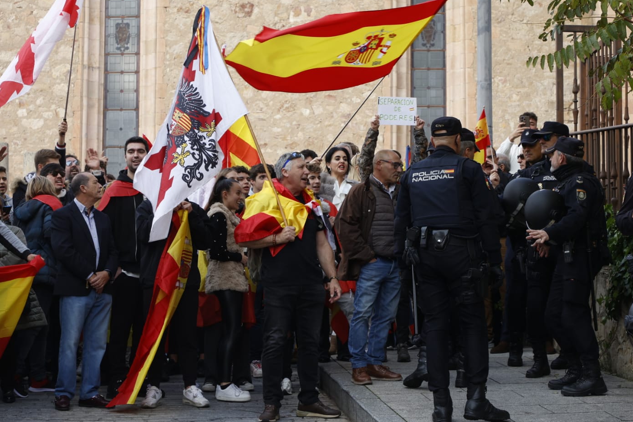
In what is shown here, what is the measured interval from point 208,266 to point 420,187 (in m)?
2.72

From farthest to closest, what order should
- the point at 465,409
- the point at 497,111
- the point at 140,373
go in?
the point at 497,111
the point at 140,373
the point at 465,409

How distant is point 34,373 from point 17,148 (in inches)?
397

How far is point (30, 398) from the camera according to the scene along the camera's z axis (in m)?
8.59

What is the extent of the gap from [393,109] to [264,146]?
7574mm

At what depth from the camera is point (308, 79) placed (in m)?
8.42

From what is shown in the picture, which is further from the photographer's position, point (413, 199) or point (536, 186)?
point (536, 186)

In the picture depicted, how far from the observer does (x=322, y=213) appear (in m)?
8.38

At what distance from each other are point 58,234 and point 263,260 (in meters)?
1.87

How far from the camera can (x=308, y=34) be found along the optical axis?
8.37 meters

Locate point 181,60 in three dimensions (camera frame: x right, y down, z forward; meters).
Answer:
(-2.71, -3.03, 18.35)

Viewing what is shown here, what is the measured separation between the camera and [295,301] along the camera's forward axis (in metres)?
7.35

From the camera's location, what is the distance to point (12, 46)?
18080 millimetres

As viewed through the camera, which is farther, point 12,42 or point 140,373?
point 12,42

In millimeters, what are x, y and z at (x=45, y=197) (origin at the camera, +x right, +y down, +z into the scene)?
(-2717, -135, 9137)

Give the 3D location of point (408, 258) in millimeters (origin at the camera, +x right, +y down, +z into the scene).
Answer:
(668, 346, 6623)

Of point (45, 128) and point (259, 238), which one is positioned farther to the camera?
point (45, 128)

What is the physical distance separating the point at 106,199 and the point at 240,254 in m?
1.34

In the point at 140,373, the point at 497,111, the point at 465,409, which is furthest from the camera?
the point at 497,111

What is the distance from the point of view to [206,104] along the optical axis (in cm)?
770

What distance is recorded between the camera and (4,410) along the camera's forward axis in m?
7.94

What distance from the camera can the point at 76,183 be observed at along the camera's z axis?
8071 millimetres

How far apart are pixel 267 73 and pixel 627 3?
316 centimetres
